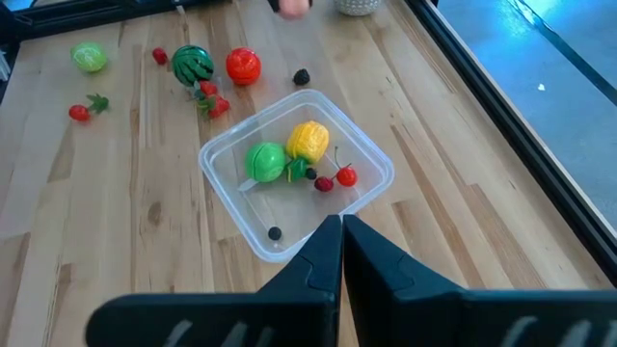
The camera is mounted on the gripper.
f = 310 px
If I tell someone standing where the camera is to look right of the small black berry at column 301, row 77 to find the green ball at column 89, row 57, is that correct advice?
no

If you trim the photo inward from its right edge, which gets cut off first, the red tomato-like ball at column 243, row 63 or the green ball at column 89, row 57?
the red tomato-like ball

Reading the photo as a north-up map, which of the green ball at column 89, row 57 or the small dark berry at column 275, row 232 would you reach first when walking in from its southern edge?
the small dark berry

